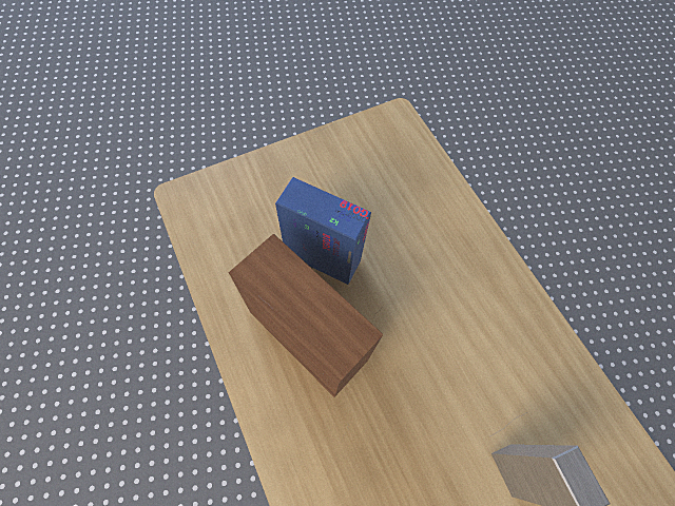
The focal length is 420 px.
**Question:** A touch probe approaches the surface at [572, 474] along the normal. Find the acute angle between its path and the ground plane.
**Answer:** approx. 90 deg

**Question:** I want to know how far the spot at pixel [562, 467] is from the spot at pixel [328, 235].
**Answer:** approx. 18.3 cm

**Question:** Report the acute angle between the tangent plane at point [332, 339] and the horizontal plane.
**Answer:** approx. 0 deg

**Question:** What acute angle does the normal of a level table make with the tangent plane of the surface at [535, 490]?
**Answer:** approx. 0 deg

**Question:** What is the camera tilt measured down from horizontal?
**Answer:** approx. 66 deg

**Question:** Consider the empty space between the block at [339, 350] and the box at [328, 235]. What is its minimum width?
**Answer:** approx. 2.1 cm

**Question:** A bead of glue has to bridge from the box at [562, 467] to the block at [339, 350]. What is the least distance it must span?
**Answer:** approx. 10.6 cm

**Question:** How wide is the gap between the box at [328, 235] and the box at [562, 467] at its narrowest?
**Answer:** approx. 15.8 cm

